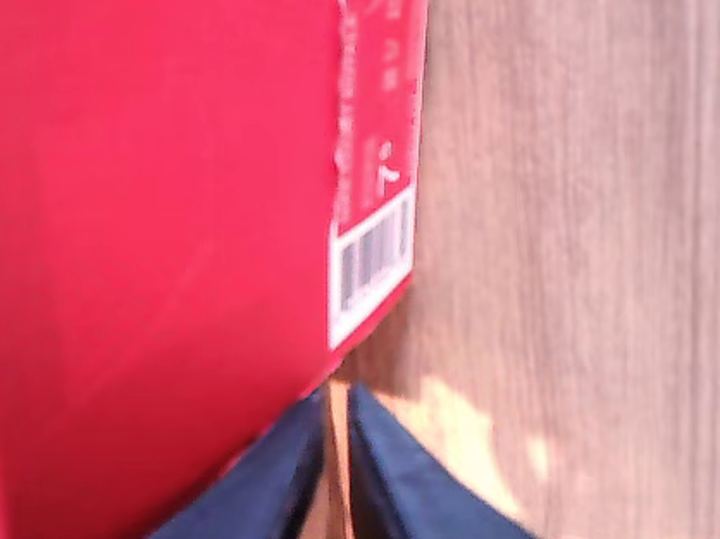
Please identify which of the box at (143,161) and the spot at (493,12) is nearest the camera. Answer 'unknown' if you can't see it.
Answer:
box at (143,161)
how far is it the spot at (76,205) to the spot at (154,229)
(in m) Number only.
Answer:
0.013
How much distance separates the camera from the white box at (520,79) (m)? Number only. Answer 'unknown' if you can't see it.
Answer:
unknown
